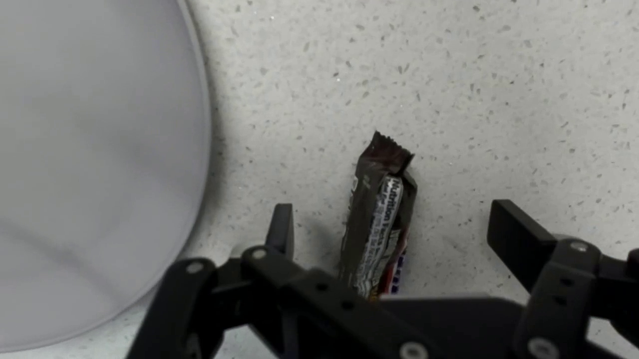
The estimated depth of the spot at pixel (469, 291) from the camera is 21 cm.
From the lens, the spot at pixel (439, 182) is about 19 cm away.
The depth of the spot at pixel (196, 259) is 11 cm.
